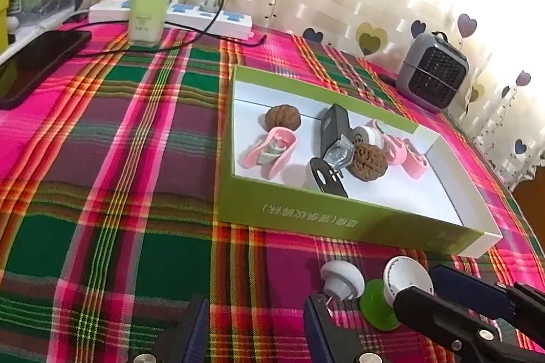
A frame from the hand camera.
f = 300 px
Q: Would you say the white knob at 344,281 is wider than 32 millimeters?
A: nope
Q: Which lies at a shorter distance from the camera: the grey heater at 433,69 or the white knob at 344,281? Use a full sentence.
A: Weighing the grey heater at 433,69 against the white knob at 344,281 for camera distance, the nearer is the white knob.
